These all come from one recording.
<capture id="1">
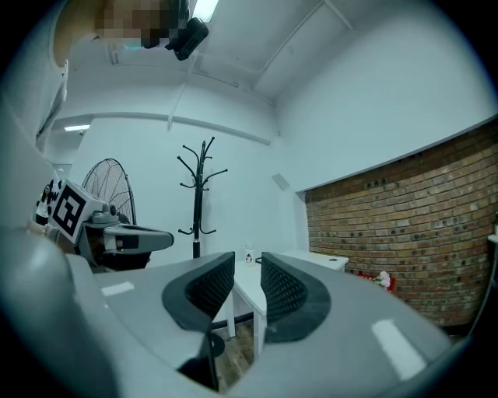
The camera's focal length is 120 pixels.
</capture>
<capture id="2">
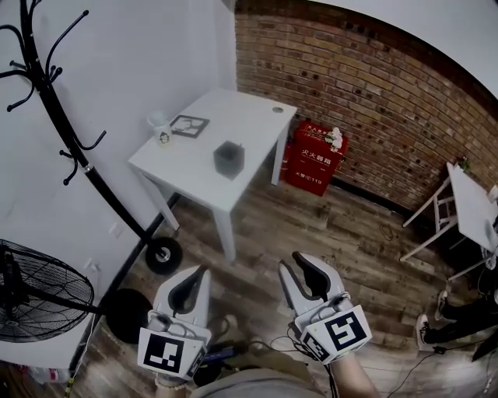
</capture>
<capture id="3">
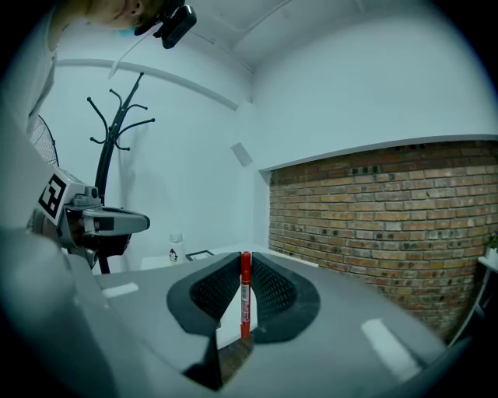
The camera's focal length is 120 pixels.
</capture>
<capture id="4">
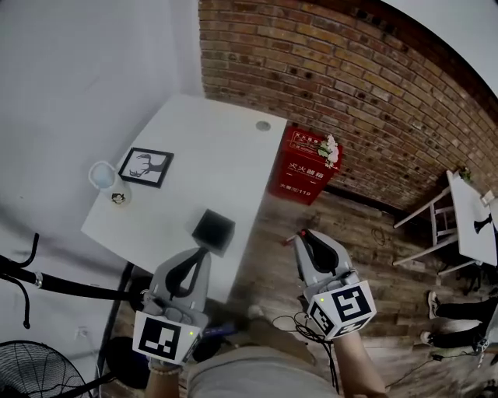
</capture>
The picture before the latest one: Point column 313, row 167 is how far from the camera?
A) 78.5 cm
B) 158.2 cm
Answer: A)
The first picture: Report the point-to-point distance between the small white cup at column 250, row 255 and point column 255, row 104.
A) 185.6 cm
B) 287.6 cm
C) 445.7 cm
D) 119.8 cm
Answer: A)
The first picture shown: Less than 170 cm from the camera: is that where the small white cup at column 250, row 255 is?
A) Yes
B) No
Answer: A)
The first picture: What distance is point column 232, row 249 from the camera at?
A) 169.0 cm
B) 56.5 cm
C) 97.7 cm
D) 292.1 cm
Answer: C)
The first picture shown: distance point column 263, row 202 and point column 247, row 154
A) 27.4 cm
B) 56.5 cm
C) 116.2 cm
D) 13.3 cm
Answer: B)
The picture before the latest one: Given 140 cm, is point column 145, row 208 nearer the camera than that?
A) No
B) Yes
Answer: B)
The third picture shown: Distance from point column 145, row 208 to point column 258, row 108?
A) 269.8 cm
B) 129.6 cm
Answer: B)
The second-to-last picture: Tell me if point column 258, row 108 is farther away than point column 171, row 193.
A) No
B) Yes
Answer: B)
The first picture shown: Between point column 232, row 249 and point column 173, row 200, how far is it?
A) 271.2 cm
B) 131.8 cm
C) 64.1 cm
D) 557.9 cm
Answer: C)
